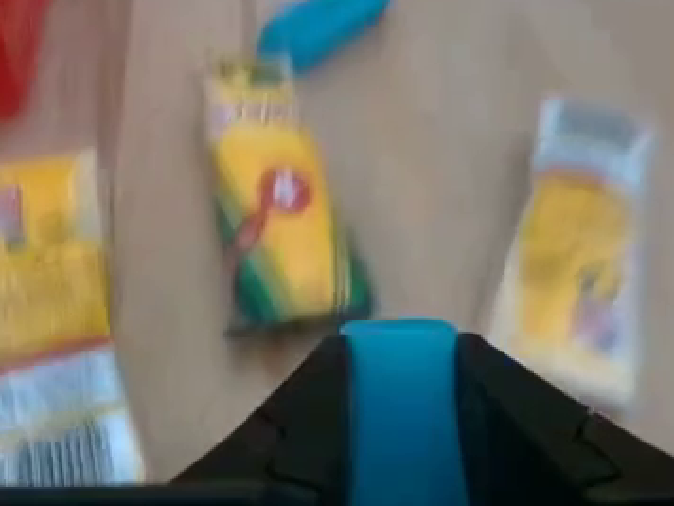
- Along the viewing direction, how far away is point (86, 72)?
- 0.216 meters
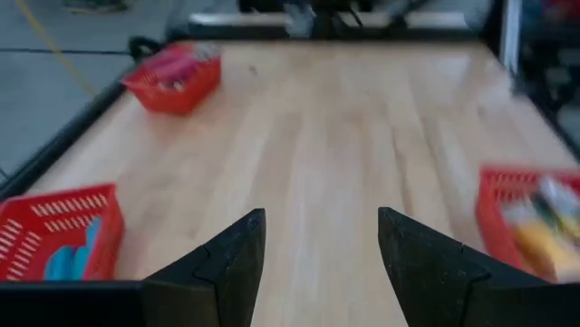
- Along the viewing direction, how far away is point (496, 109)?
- 0.476 meters
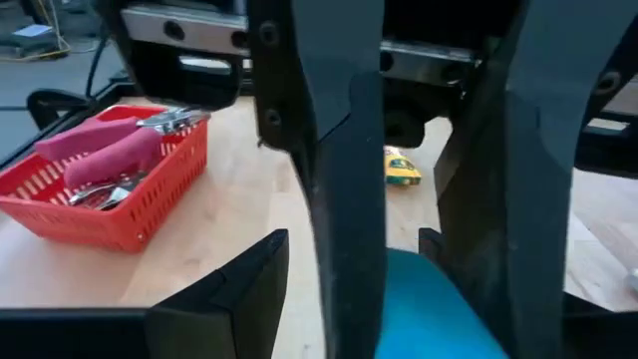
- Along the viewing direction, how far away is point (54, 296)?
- 0.220 meters
